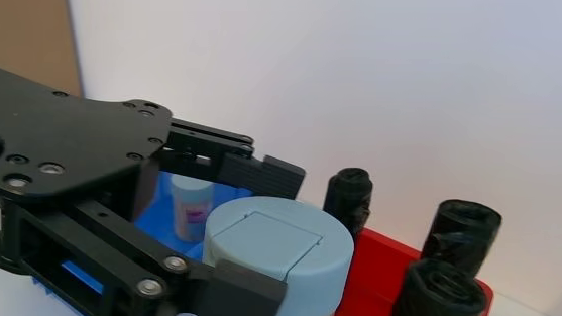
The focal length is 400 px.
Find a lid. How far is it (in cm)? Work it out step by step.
Pixel: (279, 237)
Endpoints: (204, 243), (345, 279)
Apparent size = √((345 - 204)² + (279 - 243)²) = 146 px
Physical size ≈ 4.3 cm
Depth = focal length · physical size / apparent size = 400 · 4.3 / 146 = 11.8 cm
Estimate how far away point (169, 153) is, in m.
0.16
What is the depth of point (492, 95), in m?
0.39
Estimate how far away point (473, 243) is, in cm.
29.3
